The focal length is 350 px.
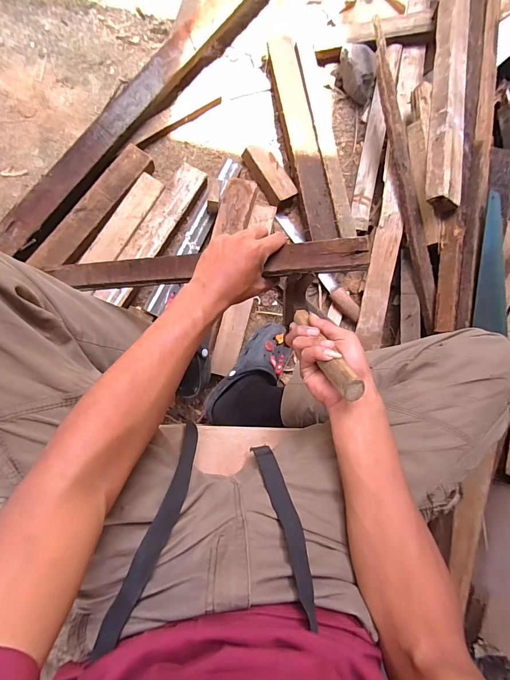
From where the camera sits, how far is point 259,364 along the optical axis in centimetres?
70.4

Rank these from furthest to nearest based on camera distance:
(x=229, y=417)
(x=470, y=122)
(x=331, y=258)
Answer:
1. (x=470, y=122)
2. (x=229, y=417)
3. (x=331, y=258)

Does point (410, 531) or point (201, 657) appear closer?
point (201, 657)

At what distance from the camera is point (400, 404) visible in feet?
1.529

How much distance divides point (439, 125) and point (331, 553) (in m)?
0.812

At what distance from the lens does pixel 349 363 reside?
40.4cm

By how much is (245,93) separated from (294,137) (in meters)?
0.174

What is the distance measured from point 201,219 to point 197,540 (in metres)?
0.634

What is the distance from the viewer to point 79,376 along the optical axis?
0.374 meters

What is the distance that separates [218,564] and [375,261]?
660mm

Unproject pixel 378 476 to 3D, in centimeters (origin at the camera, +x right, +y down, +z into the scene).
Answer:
(13.2, 14.5, 37.8)

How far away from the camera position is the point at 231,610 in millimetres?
308

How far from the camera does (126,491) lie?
36.4cm

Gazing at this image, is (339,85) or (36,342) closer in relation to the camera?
(36,342)

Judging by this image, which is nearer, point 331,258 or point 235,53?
point 331,258

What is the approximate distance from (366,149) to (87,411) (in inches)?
34.70

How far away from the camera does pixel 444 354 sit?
497 millimetres

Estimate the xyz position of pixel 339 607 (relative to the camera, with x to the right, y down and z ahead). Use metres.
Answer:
(0.082, 0.260, 0.345)

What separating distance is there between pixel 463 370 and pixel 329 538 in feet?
0.921

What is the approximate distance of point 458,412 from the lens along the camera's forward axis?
0.442m

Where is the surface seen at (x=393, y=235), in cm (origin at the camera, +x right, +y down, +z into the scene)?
(30.5, -22.8, 77.7)

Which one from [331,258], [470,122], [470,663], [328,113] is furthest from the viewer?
[328,113]

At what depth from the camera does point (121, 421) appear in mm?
296
